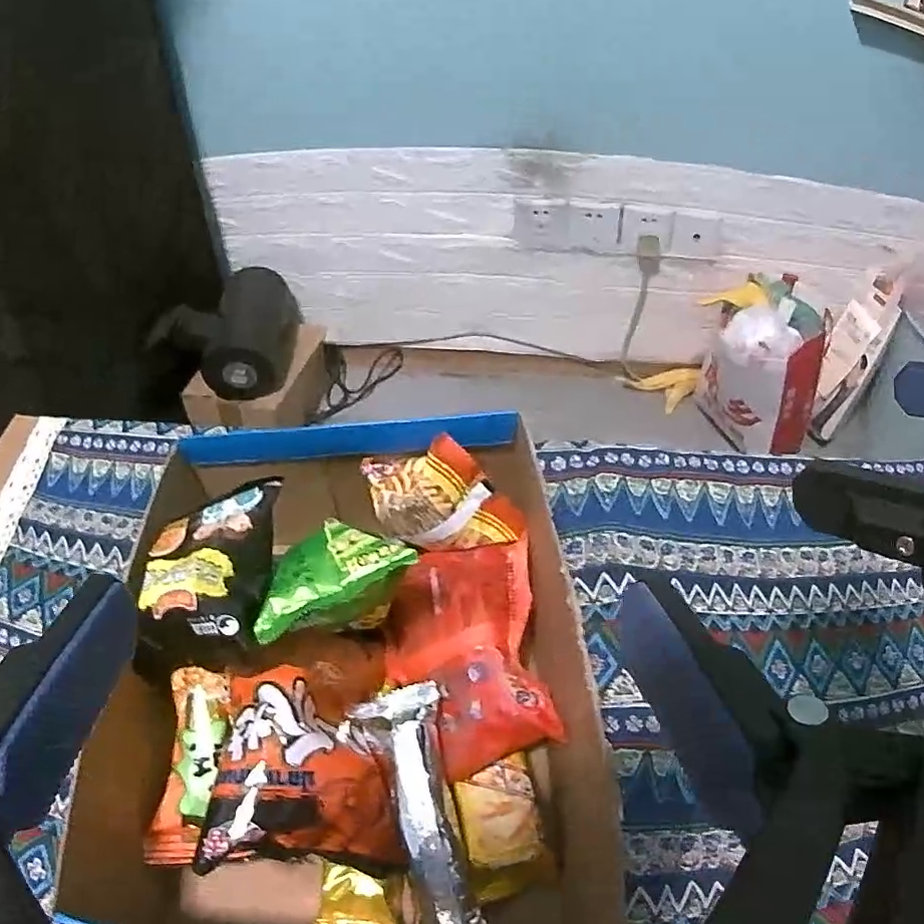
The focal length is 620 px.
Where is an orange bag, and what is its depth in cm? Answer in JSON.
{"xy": [300, 773], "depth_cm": 22.8}
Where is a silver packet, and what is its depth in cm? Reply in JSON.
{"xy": [430, 823], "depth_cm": 24.2}
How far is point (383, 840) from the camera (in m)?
0.24
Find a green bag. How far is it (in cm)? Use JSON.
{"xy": [335, 582], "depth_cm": 28.0}
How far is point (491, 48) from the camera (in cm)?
74.5
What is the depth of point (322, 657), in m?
0.28
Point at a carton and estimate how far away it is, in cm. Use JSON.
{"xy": [301, 380], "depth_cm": 102.4}
